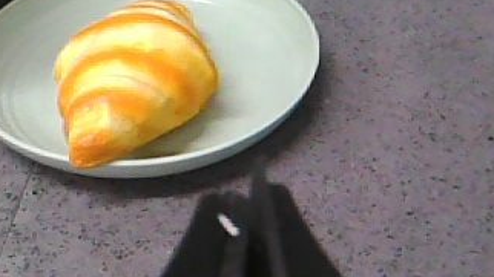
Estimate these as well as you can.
Operator: From this photo, how wide is the bread, in mm?
Robot: approximately 78 mm
Operator: Measure the straight-line distance from the bread at (135, 74) to the plate at (261, 37). [mm]
Robot: approximately 120 mm
Operator: What distance is the bread from the camera at, in mm?
Robot: approximately 356 mm
